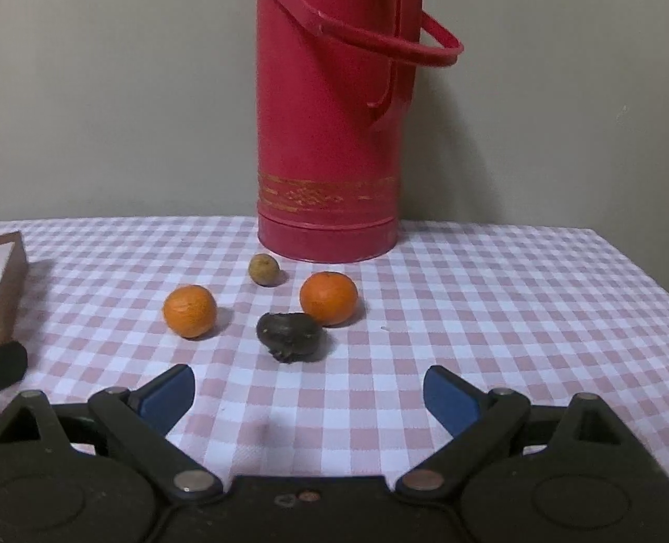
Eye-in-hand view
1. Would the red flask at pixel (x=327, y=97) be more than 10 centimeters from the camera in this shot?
Yep
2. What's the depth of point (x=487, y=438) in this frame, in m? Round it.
0.07
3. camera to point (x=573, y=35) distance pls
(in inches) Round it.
15
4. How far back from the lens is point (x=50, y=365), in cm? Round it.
22
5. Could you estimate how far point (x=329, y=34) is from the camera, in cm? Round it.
23
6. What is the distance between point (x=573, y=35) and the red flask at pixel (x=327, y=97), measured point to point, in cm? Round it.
39
